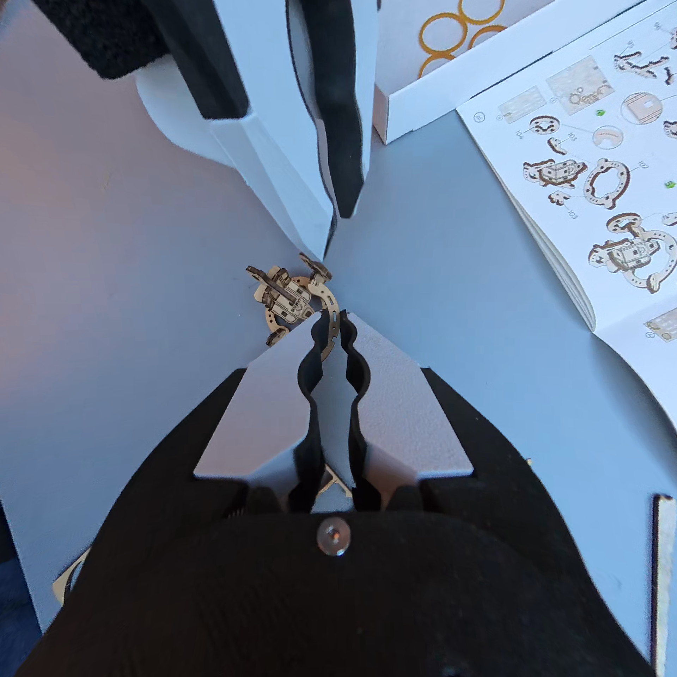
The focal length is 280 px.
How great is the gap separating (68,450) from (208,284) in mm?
143

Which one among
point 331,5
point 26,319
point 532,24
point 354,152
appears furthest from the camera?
point 26,319

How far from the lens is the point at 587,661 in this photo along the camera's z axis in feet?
0.124

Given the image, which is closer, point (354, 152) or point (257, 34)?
point (257, 34)

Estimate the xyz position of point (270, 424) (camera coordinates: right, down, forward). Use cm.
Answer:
(-1.8, 2.3, 7.6)

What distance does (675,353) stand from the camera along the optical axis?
0.141 m

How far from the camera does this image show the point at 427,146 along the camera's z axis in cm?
17.4

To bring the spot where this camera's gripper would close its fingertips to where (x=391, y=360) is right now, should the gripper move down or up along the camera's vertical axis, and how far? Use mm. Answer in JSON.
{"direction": "down", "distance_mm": 21}

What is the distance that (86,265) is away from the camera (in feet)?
0.637

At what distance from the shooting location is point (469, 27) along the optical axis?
0.175 m

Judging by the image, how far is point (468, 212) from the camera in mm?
169

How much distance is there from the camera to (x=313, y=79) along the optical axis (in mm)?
102

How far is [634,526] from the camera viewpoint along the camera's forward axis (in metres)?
0.148

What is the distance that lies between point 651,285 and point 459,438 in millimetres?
161

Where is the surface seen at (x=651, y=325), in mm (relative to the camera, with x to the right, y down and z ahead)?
(163, -7, 148)

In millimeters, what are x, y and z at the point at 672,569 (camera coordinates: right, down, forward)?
(169, 117, 144)

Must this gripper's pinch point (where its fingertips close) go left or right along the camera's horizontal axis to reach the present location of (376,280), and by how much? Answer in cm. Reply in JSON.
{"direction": "right", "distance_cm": 2.4}

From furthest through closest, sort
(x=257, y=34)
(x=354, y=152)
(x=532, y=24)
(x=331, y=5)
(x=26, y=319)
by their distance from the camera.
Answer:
(x=26, y=319)
(x=532, y=24)
(x=354, y=152)
(x=331, y=5)
(x=257, y=34)

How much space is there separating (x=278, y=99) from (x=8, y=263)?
0.255 m

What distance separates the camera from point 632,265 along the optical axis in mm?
147

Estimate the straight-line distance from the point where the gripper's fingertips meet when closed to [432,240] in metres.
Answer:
0.075

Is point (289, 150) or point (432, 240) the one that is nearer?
point (289, 150)

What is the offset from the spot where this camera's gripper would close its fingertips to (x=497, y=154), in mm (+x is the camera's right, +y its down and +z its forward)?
(95, -95, 14)

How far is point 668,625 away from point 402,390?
7.95 inches

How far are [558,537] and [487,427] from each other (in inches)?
1.01

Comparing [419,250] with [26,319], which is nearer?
[419,250]

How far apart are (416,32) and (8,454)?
1.256ft
